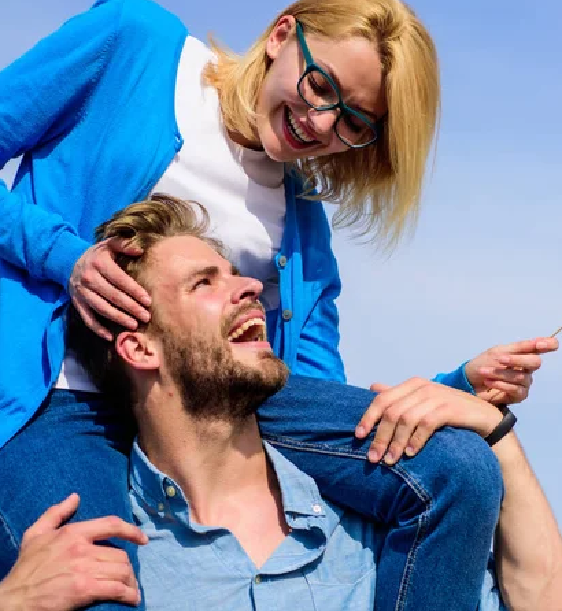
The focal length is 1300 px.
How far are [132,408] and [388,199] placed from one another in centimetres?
147

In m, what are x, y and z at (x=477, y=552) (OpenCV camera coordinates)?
(0.66, 0.83, 4.36)

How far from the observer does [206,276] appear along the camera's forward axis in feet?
15.8

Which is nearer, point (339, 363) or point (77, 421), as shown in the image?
point (77, 421)

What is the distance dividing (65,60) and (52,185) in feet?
1.49

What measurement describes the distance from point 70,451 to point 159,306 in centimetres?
70

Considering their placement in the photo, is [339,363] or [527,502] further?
[339,363]

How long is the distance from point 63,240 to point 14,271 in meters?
0.27

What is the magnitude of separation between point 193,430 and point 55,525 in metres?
0.79

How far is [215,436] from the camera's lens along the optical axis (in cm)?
467

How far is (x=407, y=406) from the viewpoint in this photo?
446 centimetres

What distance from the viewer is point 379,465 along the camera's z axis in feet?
14.7

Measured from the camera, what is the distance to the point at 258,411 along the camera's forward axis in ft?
15.7

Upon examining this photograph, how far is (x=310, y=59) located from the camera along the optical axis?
495 centimetres

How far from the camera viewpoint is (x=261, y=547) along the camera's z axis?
457 centimetres

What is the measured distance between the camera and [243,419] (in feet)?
15.4

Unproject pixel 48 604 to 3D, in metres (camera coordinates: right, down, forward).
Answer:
(-0.68, 0.88, 3.84)

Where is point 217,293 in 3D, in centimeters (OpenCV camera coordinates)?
(-23, -4, 477)

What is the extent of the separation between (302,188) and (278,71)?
0.57 metres

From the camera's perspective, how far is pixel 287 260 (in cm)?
518
